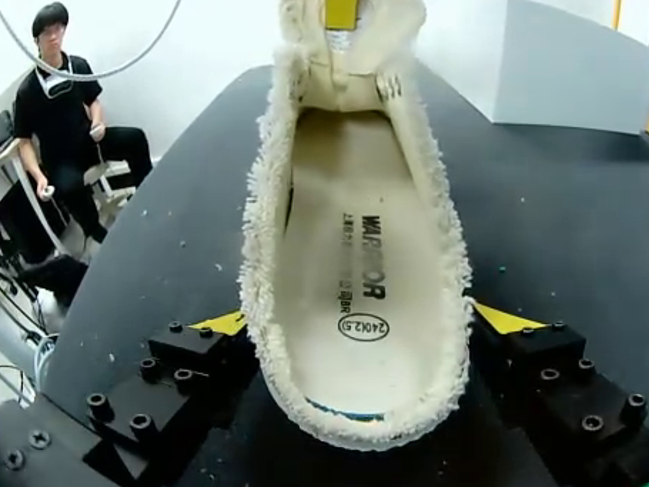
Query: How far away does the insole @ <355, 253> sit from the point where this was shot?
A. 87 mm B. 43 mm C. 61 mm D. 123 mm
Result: D
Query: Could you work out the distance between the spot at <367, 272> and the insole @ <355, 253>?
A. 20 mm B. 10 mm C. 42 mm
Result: B
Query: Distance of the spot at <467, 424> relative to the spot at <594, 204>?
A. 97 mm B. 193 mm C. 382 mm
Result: B
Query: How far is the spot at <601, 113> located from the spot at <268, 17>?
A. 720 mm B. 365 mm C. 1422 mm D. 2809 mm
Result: C
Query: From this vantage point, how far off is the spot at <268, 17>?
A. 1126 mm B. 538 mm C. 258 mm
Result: A
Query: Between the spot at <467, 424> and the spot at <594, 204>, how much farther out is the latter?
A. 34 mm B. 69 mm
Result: B
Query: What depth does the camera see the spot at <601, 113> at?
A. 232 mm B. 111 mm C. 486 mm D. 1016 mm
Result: A
